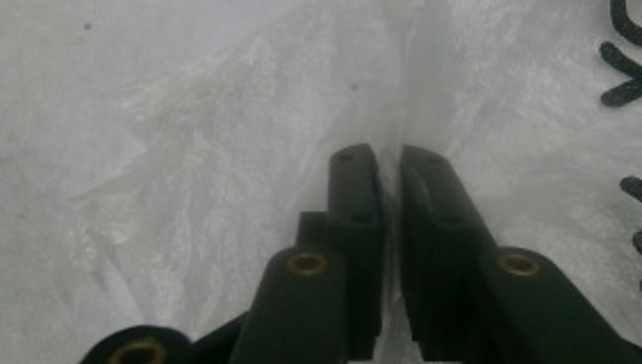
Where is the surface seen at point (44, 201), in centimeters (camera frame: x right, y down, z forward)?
(-6.7, 0.5, 12.3)

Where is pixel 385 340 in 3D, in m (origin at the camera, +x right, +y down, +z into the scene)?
(0.011, 0.027, 0.086)

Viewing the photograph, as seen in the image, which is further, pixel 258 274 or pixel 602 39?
pixel 602 39

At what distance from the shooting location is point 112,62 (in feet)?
0.469

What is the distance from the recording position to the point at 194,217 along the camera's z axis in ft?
0.386

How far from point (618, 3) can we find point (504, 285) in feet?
0.372

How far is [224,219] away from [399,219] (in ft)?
0.146

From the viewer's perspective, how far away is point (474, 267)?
0.226ft

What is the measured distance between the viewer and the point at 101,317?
0.109m

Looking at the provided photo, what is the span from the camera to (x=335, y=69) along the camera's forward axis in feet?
0.402

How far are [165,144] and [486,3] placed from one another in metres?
0.092

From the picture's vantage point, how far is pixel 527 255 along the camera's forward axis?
6.8 cm

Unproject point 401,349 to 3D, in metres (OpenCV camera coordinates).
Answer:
(0.014, 0.029, 0.085)

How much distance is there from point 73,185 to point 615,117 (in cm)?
12.8

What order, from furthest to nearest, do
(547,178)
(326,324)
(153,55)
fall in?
(153,55)
(547,178)
(326,324)

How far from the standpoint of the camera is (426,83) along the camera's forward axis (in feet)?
0.377

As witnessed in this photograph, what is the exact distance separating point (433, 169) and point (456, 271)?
0.024 meters

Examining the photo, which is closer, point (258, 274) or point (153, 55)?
point (258, 274)

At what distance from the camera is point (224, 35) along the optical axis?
14.5 cm

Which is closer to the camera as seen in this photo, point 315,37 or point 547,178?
point 547,178

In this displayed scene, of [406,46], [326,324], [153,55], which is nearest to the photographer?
[326,324]

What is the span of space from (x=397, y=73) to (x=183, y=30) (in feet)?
0.226

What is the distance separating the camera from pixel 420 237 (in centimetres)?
7.7
